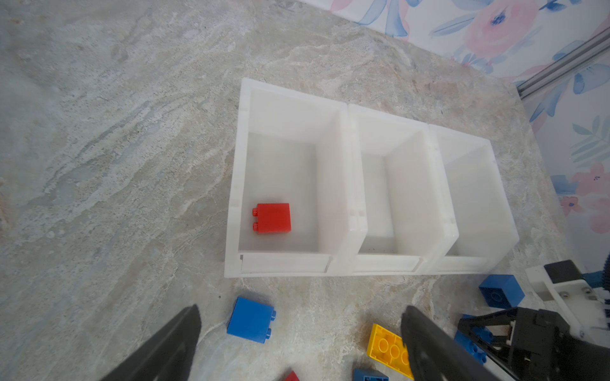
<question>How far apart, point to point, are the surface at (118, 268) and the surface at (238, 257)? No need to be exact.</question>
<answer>My estimate is 5 in.</answer>
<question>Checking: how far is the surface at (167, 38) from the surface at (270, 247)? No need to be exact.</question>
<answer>Looks like 12 in.</answer>
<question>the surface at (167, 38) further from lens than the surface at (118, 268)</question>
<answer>Yes.</answer>
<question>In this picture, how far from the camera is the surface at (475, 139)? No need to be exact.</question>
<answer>Depth: 12 in.</answer>
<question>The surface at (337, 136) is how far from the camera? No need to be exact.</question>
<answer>Roughly 10 in.</answer>
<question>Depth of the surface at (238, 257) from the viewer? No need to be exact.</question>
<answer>It's roughly 8 in from the lens.</answer>
